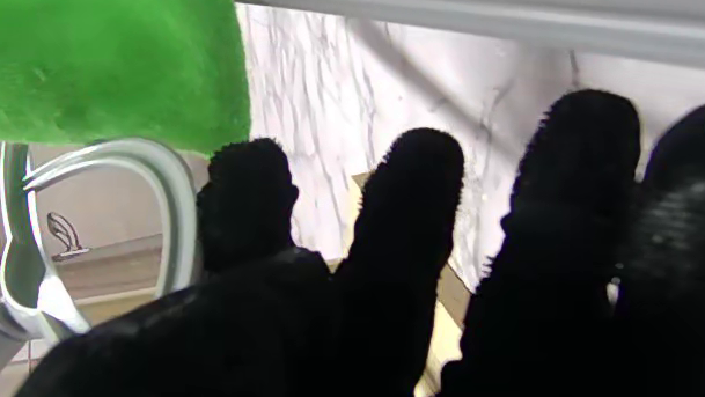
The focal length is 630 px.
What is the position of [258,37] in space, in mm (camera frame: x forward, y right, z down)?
(522, -80, -136)

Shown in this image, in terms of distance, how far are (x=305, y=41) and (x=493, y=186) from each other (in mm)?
214

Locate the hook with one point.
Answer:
(178, 217)

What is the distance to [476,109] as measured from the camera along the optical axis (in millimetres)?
249

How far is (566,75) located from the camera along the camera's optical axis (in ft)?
0.656

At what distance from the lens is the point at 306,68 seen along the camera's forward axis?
42.9 cm

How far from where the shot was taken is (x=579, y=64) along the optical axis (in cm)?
19.5

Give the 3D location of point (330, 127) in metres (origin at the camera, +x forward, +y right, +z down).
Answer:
(0.408, -0.015, -0.046)

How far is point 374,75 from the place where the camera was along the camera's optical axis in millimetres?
327

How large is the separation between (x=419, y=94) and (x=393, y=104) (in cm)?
3.0

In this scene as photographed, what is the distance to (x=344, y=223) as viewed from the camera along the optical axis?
42.4 cm

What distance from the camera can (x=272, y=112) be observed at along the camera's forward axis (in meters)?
0.530

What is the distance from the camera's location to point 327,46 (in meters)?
0.383
